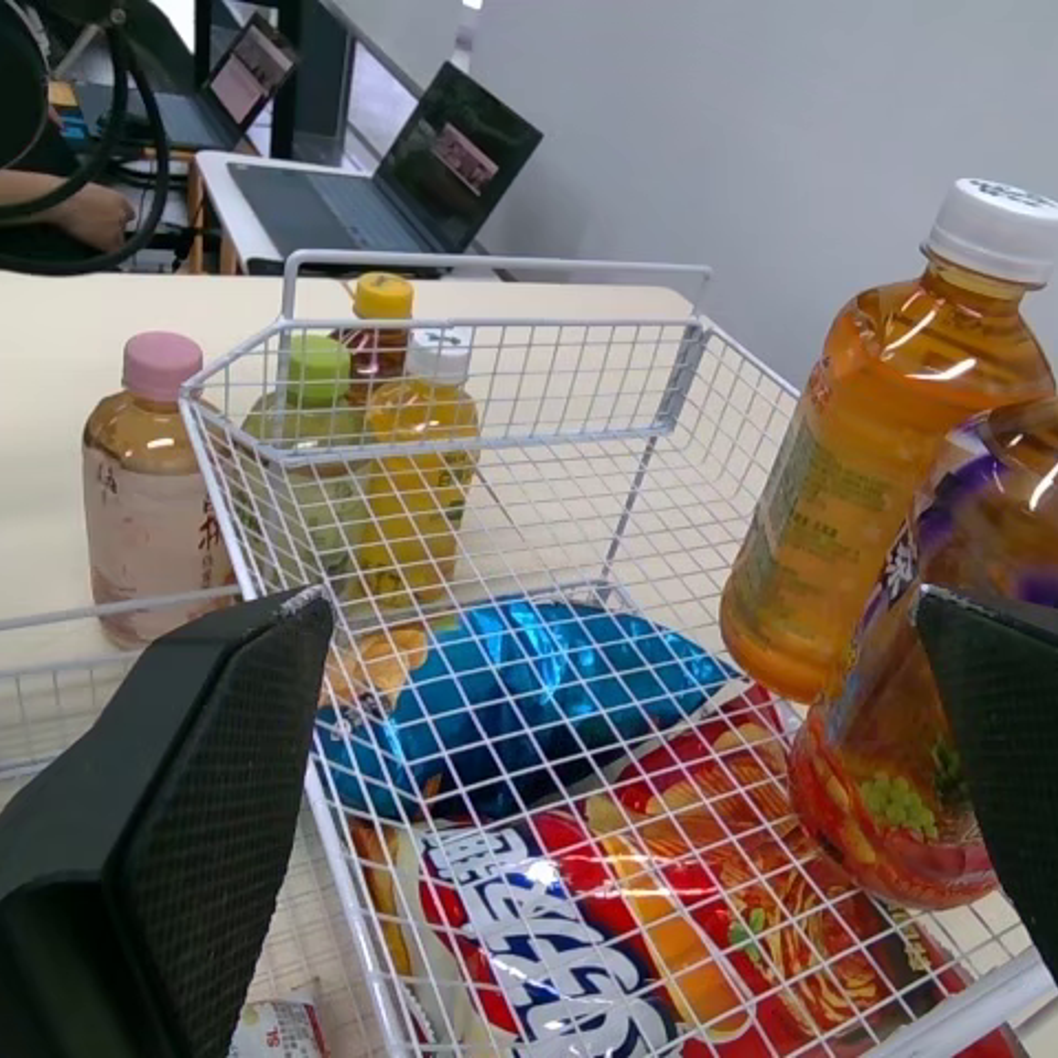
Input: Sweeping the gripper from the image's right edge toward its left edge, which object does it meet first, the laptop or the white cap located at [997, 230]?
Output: The white cap
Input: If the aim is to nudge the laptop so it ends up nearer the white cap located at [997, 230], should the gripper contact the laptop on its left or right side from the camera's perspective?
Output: Left
